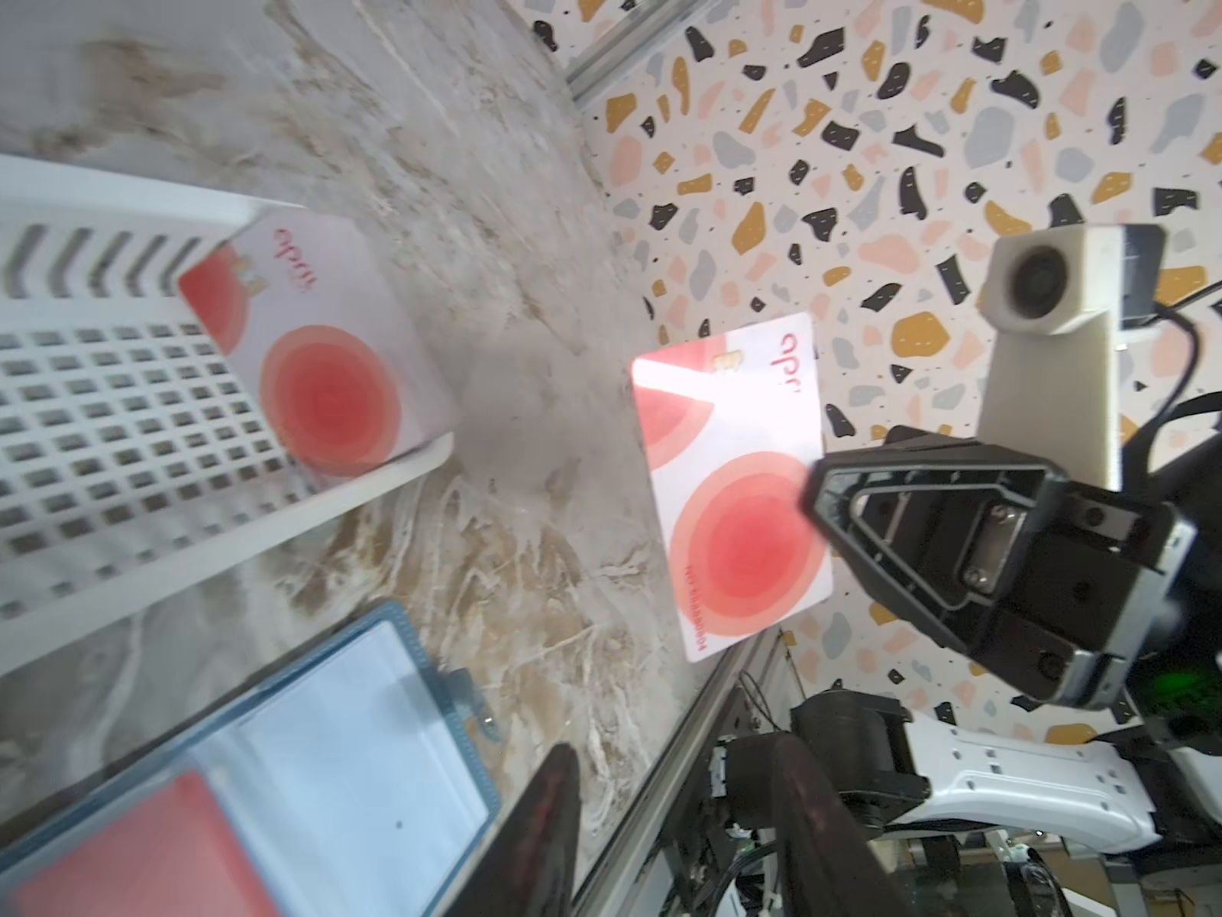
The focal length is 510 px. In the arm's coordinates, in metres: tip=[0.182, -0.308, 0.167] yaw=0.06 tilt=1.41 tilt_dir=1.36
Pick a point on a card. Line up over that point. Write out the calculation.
Card: pixel (728, 390)
Spot straight below the gripper: (228, 877)
Error right in the image ~ -0.012 m (measured parallel to the ground, though from here the point appears right of the landing spot)
Error up in the image ~ 0.081 m
Image right, in the arm's axes = (cos(yaw), sin(yaw)) = (cos(0.06), sin(0.06)) = (0.998, 0.060)
Image up, in the arm's axes = (-sin(yaw), cos(yaw)) = (-0.060, 0.998)
Move = error right * image right + error up * image up = -0.012 * (0.998, 0.060) + 0.081 * (-0.060, 0.998) = (-0.017, 0.080) m
Target = tip + move = (0.182, -0.308) + (-0.017, 0.080) = (0.165, -0.228) m
Distance to move = sqrt((-0.017)**2 + 0.080**2) = 0.082 m
Already lined up (within 0.02 m)? 0.082 >= 0.02, so no
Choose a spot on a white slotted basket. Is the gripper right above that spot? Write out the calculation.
White slotted basket: pixel (127, 479)
Spot straight below the gripper: (228, 877)
Error right in the image ~ -0.077 m
Error up in the image ~ 0.084 m
Image right, in the arm's axes = (cos(yaw), sin(yaw)) = (cos(0.06), sin(0.06)) = (0.998, 0.060)
Image up, in the arm's axes = (-sin(yaw), cos(yaw)) = (-0.060, 0.998)
Move = error right * image right + error up * image up = -0.077 * (0.998, 0.060) + 0.084 * (-0.060, 0.998) = (-0.082, 0.079) m
Target = tip + move = (0.182, -0.308) + (-0.082, 0.079) = (0.100, -0.229) m
Distance to move = sqrt((-0.082)**2 + 0.079**2) = 0.114 m
Lined up (within 0.02 m)? 0.114 >= 0.02, so no
